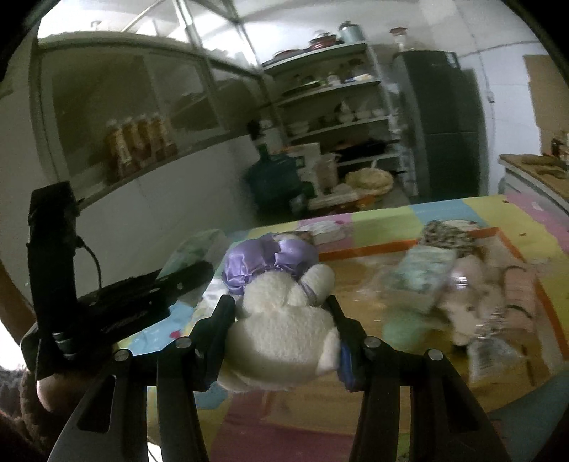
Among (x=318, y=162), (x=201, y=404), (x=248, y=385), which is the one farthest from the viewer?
(x=318, y=162)

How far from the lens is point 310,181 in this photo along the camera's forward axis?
1348mm

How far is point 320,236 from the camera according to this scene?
41.7 centimetres

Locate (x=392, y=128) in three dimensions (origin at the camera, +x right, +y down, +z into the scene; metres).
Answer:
(0.954, -0.969, 1.503)

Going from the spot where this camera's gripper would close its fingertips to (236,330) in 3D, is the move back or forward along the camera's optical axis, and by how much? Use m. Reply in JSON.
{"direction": "back", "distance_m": 0.038}

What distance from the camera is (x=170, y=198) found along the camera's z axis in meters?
0.623

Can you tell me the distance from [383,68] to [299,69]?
2.768 feet

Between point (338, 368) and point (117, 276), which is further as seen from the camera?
point (117, 276)

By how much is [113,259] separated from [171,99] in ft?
2.482

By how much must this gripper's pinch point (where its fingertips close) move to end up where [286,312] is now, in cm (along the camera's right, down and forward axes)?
(0.2, -0.5, -3.5)

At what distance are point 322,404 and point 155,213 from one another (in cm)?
61.8

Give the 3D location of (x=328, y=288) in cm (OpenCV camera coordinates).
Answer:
(2.5, 2.4, 11.0)

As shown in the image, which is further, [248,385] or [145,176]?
[145,176]

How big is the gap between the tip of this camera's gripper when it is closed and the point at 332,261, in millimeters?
189

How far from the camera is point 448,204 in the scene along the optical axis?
0.350 metres

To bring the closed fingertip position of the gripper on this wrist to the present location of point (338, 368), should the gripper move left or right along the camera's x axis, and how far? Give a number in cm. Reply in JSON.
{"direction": "right", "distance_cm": 2.4}

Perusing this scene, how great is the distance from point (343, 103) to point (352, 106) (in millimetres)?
191

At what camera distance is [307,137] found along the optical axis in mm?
1903

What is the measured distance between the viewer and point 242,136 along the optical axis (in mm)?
1126

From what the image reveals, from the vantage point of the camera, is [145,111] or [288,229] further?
[145,111]

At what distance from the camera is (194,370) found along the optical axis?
0.066m

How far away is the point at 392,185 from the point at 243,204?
33.96 inches

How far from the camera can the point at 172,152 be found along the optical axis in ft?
2.100

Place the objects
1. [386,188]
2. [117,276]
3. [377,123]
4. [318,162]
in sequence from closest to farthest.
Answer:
[117,276] < [386,188] < [318,162] < [377,123]

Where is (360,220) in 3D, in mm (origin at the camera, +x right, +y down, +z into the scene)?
(161, -46, 421)

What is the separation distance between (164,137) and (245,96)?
1.215 m

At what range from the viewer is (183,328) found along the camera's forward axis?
310 mm
